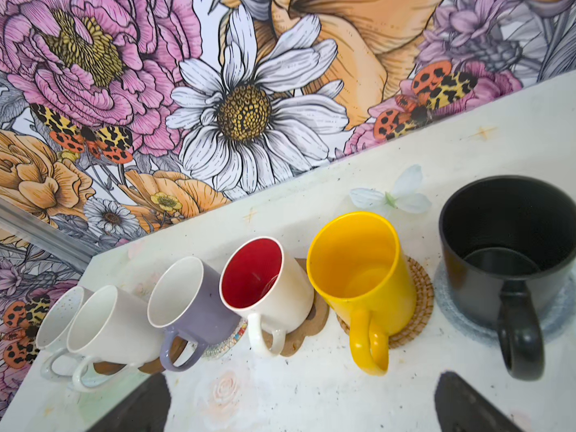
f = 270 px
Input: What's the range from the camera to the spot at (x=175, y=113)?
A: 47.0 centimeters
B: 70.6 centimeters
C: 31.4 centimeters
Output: A
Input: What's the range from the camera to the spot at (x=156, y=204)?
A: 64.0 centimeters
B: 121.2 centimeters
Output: A
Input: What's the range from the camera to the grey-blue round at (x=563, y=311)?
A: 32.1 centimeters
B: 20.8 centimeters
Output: B
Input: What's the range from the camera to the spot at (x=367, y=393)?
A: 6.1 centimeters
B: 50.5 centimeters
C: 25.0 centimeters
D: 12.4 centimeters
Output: C
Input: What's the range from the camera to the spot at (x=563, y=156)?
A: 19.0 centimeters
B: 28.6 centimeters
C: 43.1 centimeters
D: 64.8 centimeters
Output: B
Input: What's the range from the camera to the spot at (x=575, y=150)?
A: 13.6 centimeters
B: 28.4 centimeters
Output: B
